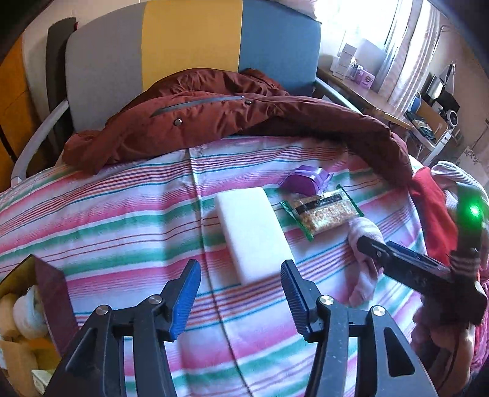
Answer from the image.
**Determine the physical width of the white block located at column 251, row 231. Tell me briefly.**
Close to 2.3 inches.

**Camera-wise, the purple wrapper located at column 305, row 181 or the white block located at column 251, row 231, which is closer? Tell me briefly.**
The white block, it seems.

